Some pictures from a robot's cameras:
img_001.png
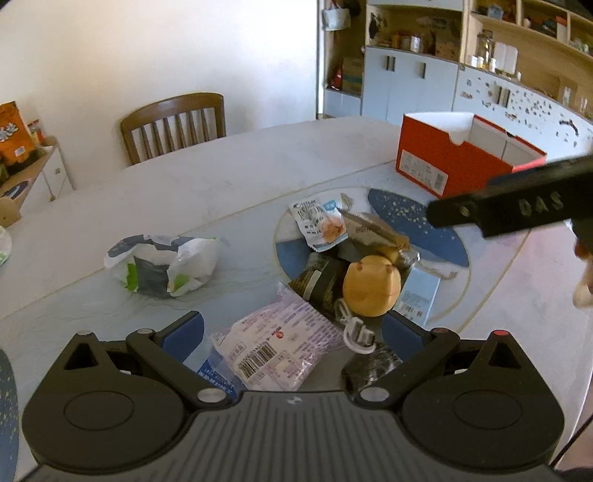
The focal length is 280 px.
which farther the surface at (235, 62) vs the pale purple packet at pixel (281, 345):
the surface at (235, 62)
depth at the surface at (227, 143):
560 millimeters
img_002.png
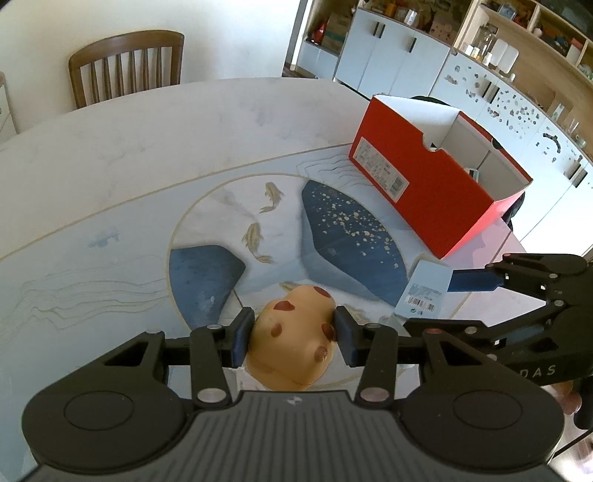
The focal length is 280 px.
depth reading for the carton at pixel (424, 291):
181 millimeters
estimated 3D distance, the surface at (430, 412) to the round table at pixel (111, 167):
382 millimeters
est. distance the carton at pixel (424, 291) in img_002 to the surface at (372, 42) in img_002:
2555 millimeters
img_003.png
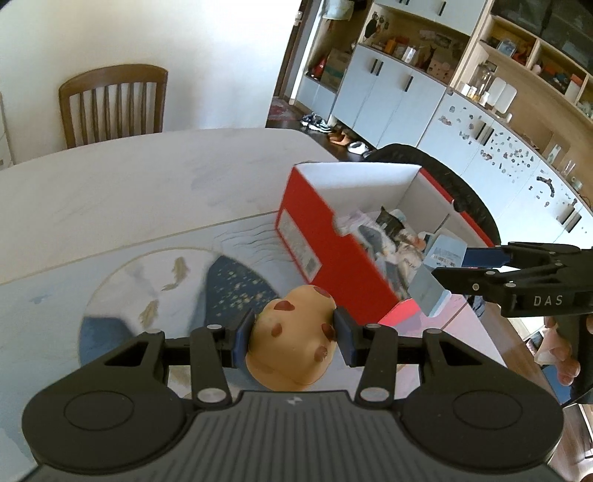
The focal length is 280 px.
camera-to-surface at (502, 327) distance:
1513 millimeters
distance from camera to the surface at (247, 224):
401 millimeters
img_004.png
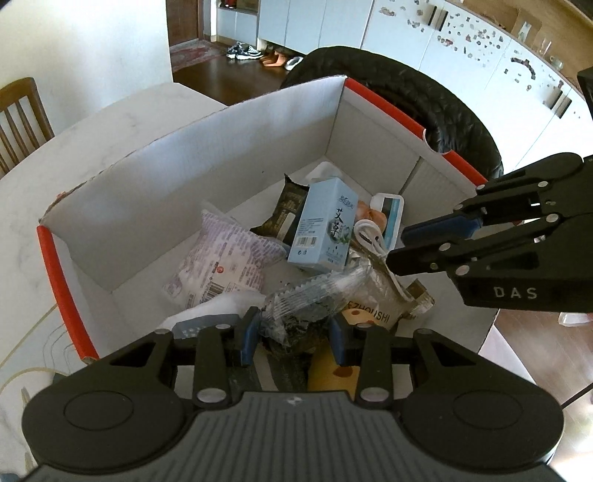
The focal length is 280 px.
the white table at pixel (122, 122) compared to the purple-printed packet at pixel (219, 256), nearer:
the purple-printed packet
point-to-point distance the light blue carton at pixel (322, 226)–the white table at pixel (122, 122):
342 millimeters
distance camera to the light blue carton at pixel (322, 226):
194 millimeters
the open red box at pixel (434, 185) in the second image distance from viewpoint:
293 millimeters
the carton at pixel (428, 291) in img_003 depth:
183 millimeters
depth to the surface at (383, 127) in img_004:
225 millimeters
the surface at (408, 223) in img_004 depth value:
271 millimeters
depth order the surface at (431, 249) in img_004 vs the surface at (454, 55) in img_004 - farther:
the surface at (454, 55) in img_004
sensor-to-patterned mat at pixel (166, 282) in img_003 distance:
300 millimeters
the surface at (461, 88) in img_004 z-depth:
1193 millimeters
